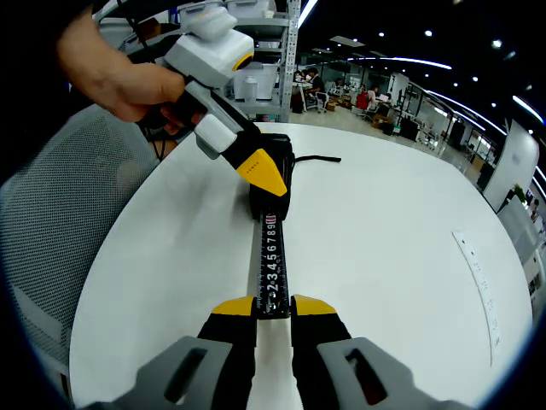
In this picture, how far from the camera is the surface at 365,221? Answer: 8.7 inches
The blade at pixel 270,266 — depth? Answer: 5.3 inches
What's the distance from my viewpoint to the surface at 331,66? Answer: 153.1 inches
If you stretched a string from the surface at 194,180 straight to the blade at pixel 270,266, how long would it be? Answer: 7.9 inches
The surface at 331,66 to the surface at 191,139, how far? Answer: 225.2 inches
